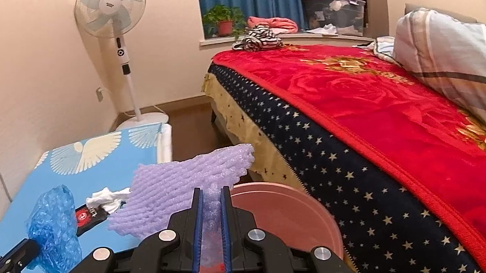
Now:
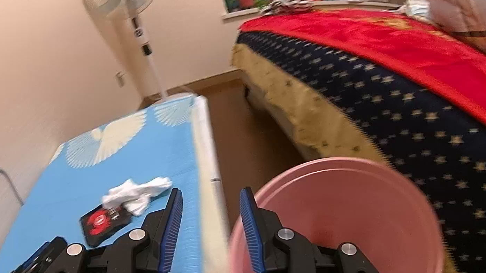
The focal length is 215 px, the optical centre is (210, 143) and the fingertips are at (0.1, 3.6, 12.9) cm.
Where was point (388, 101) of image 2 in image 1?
[305, 142]
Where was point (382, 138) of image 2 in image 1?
[300, 169]
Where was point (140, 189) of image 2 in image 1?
[115, 195]
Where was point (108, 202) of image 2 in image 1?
[90, 203]
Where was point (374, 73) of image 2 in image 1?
[297, 120]
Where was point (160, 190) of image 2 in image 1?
[128, 197]
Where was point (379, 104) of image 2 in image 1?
[299, 144]
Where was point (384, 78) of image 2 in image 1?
[304, 124]
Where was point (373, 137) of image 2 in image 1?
[294, 168]
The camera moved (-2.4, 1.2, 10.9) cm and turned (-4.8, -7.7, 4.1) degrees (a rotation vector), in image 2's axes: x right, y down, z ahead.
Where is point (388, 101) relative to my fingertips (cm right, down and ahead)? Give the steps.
Match in image 1: (305, 142)
Lens distortion: too large to triangulate
Depth ≈ 19.3 cm
Right of the camera ≈ 22.1 cm
Down from the camera ≈ -5.2 cm
Offset = (right, down, depth) − fingertips = (22.1, -5.2, 19.3) − (0.1, 3.6, 12.9) = (22.0, -8.8, 6.4) cm
Is that point where the fingertips would close? no
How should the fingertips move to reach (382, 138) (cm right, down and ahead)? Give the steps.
Match in image 1: (300, 169)
Lens distortion: too large to triangulate
Depth ≈ 22.0 cm
Right of the camera ≈ 23.1 cm
Down from the camera ≈ -0.7 cm
Offset = (right, down, depth) − fingertips = (23.1, -0.7, 22.0) − (0.1, 3.6, 12.9) = (23.0, -4.3, 9.1) cm
Is that point where the fingertips would close? no
